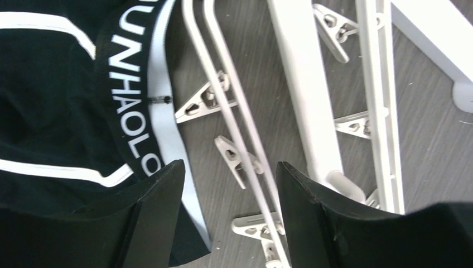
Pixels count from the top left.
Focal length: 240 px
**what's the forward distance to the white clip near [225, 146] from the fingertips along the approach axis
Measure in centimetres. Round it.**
approximately 4 centimetres

